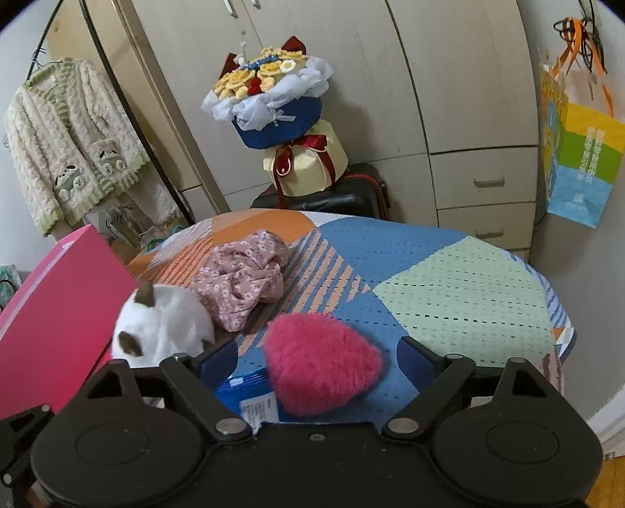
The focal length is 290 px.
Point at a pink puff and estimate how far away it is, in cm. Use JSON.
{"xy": [320, 362], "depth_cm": 14.2}
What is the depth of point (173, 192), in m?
0.742
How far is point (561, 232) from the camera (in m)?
0.578
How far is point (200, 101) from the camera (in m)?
0.735
